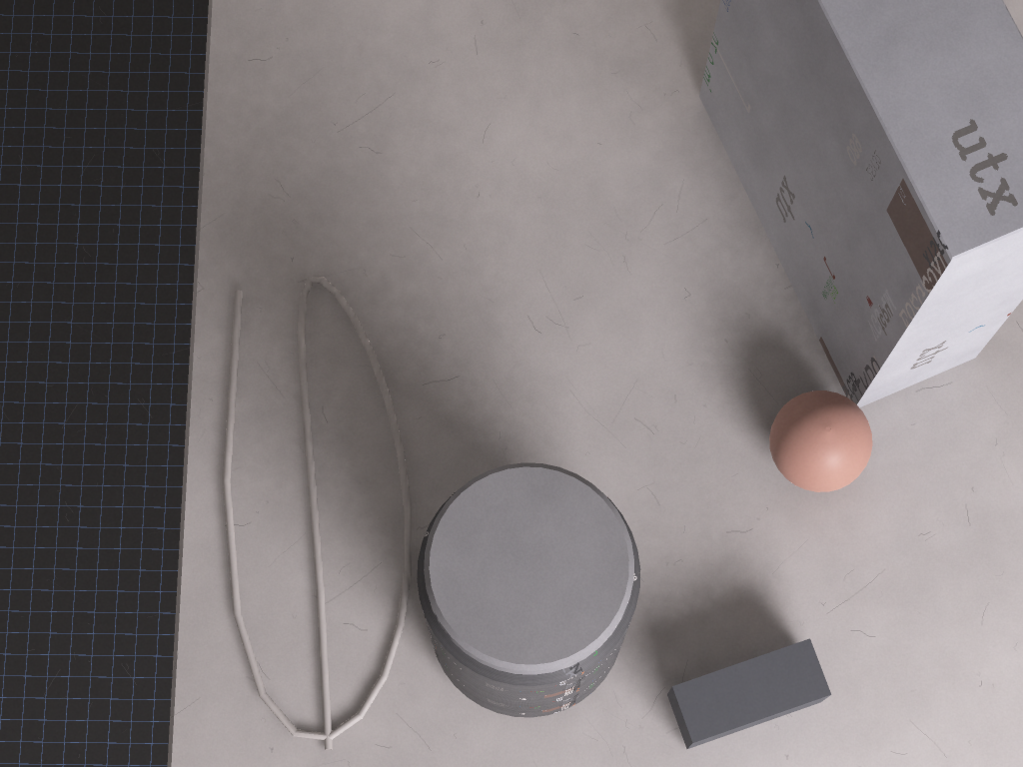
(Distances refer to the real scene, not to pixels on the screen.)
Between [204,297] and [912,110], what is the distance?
34.4cm

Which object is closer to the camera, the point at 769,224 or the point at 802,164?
the point at 802,164

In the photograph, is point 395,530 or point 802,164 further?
point 395,530

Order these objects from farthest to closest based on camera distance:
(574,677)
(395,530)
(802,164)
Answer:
1. (395,530)
2. (802,164)
3. (574,677)

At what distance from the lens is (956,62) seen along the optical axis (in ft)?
2.362

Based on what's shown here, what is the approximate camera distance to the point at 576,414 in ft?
2.971

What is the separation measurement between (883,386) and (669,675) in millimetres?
151

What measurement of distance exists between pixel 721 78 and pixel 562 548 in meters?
0.248

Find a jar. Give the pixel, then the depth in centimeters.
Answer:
[527, 588], 74.4 centimeters

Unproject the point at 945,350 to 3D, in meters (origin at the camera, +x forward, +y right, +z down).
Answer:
(0.861, 0.178, -0.014)

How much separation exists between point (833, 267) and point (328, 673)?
0.878 feet

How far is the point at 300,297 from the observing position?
916 mm

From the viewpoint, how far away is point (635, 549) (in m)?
0.767

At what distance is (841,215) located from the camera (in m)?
0.803

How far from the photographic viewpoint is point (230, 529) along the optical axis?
889 millimetres

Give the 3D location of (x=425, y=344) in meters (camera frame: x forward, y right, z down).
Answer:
(0.914, -0.038, -0.017)

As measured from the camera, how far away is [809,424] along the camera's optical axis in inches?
33.92

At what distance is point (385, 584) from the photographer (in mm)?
887
